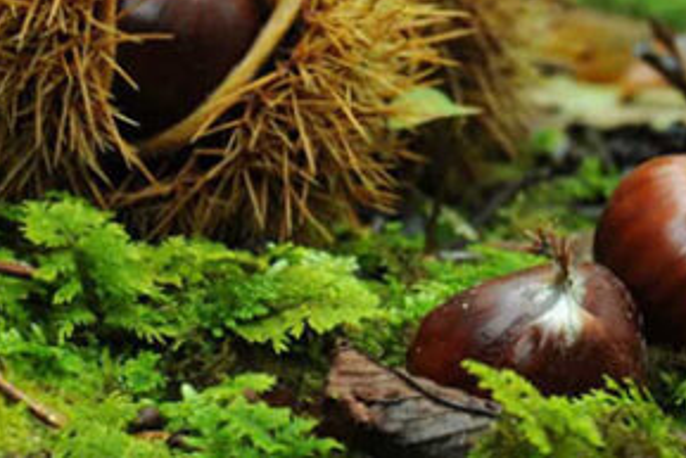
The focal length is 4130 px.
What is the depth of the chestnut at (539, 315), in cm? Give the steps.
Edges: (407, 350), (645, 350)
True size ≈ 3.1 cm
Size in pixels = 645 - 407 = 238 px
Distance = focal length * true size / size in pixels = 4130 * 3.1 / 238 = 53.8 cm
